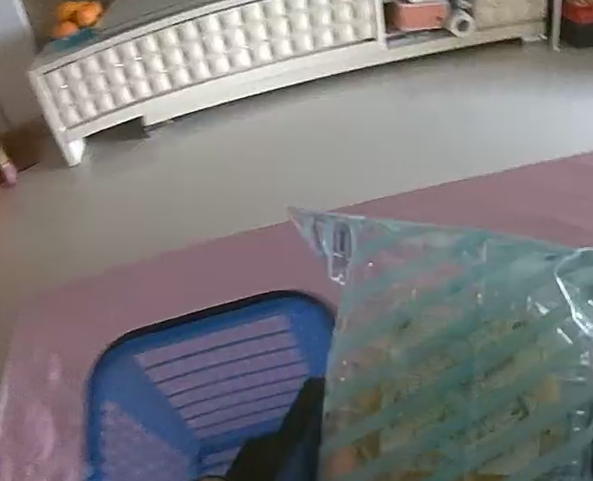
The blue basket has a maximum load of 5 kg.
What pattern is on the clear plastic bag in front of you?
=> Diagonal green stripes
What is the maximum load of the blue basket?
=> 5 kg
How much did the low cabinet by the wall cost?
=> Can't tell from the photo
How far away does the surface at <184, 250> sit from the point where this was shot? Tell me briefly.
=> Its depth is about 59.3cm.
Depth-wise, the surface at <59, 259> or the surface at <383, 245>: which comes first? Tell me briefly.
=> Pretty sure it's the surface at <383, 245>.
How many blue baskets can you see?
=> One
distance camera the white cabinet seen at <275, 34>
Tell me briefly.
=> Somewhere near 154.2cm.
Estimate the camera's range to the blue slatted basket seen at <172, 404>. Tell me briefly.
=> It's about 38.5cm away.
